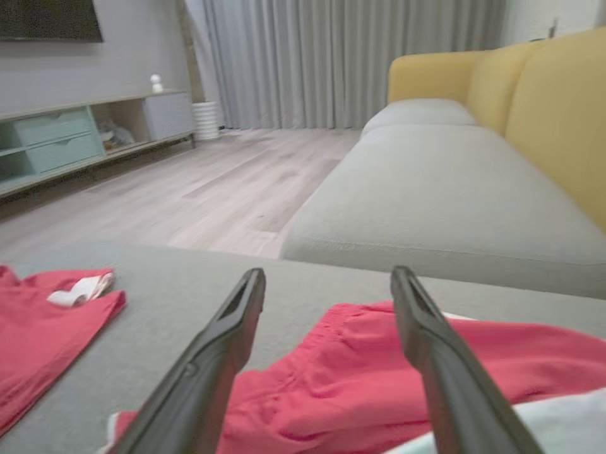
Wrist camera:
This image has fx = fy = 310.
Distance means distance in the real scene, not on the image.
The point at [7, 237] is how far from the point at [459, 236]?
Answer: 1.94 m.
For this image, determine the depth of the point at [574, 357].
Answer: 0.20 m.
Which object, the point at [459, 236] or the point at [237, 159], has more distance to the camera?
Answer: The point at [237, 159].
what's the real distance the point at [237, 159] to the point at [268, 207]
Answer: 1.11 m.
Please estimate how far the point at [281, 29] lies from the point at [574, 357].
Answer: 3.83 m.
Is the point at [213, 77] or the point at [268, 207] the nearer one?
Answer: The point at [268, 207].
how far away is the point at [7, 237] from the camera in this shot
Answer: 1.51 m.
Please tell me the depth of the point at [281, 29] as seen from the camera.
Answer: 3.36 m.
